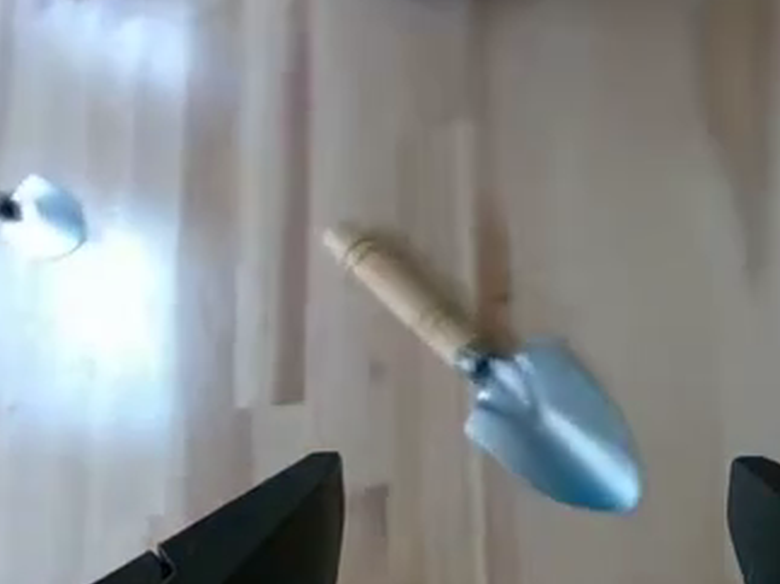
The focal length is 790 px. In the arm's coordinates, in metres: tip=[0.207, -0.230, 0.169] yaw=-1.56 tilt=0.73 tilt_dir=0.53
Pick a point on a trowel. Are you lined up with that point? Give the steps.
Trowel: pixel (546, 425)
Spot straight below the gripper: (703, 539)
Offset right in the picture: about -0.052 m
Offset up in the picture: about 0.042 m
Picture right, in the arm's axes = (cos(yaw), sin(yaw)) = (cos(-1.56), sin(-1.56)) = (0.011, -1.000)
Picture up, in the arm's axes = (-sin(yaw), cos(yaw)) = (1.000, 0.011)
Move = offset right * picture right + offset up * picture up = -0.052 * (0.011, -1.000) + 0.042 * (1.000, 0.011) = (0.041, 0.052) m
Target = tip + move = (0.207, -0.230) + (0.041, 0.052) = (0.248, -0.178) m
Distance to move = sqrt(0.041^2 + 0.052^2) = 0.066 m
Lined up (within 0.02 m)? 0.066 >= 0.02, so no
